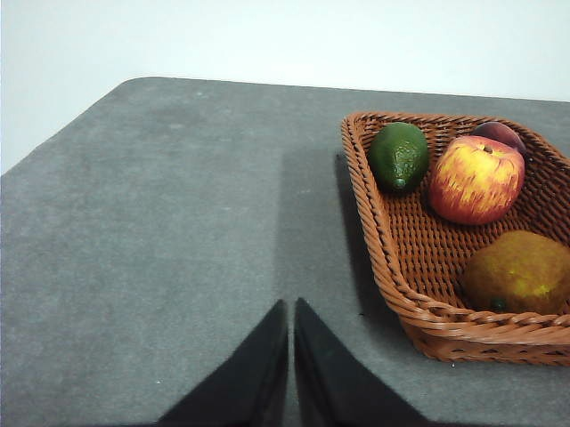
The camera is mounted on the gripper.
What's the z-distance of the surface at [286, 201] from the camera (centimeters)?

Around 38.7 centimeters

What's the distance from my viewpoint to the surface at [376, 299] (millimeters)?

Around 285 millimeters

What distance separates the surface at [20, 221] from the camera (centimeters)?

Around 33.3 centimeters

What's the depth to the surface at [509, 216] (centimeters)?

Around 36.8 centimeters

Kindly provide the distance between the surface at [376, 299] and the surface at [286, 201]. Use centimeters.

Around 14.0 centimeters

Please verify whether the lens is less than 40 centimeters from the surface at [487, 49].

No

